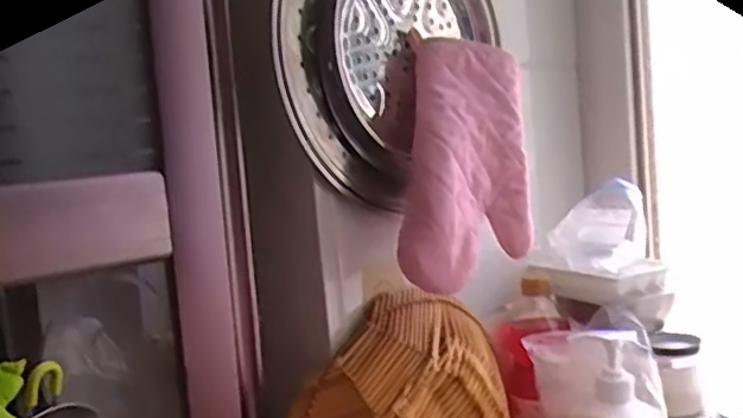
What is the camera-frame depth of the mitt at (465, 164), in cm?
75.5
